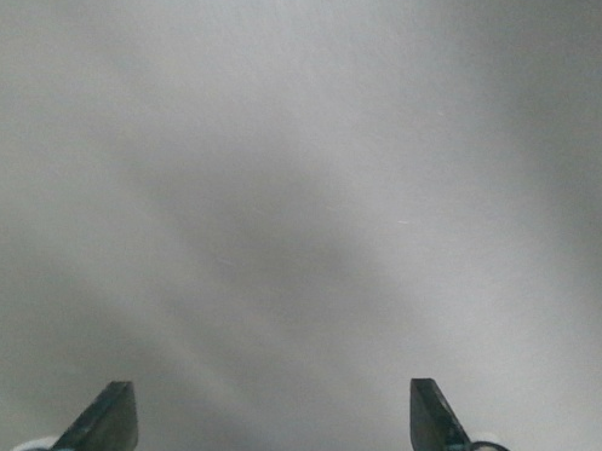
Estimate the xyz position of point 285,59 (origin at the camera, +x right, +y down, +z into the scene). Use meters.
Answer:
(-0.010, -0.107, 0.305)

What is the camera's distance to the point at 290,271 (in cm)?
35.6

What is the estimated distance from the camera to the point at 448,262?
0.36 metres

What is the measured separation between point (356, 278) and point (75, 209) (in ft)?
0.69

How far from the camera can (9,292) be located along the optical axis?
1.156ft

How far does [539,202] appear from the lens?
345 mm

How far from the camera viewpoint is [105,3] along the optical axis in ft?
0.95

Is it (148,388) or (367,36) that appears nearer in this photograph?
(367,36)

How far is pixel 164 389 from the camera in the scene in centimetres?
38.8

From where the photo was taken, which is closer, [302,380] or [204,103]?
[204,103]

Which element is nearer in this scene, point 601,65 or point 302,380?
point 601,65

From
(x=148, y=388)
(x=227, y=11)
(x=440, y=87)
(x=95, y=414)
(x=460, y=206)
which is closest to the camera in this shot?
(x=95, y=414)

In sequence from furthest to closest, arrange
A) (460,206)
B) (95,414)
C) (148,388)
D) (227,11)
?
(148,388)
(460,206)
(227,11)
(95,414)

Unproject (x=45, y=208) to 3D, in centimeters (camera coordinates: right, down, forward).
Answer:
(-18.1, -1.2, 33.2)

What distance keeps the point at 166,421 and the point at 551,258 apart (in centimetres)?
34.4

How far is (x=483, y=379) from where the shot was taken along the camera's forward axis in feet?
1.30

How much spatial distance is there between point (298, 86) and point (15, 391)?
0.34 metres

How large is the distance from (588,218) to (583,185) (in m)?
0.03

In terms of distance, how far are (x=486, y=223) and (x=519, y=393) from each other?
6.59 inches

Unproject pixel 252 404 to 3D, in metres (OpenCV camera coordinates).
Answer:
(-0.041, 0.153, 0.397)

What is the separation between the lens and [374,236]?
1.144 feet

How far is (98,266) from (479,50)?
0.31 meters

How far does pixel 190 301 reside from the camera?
0.36 m
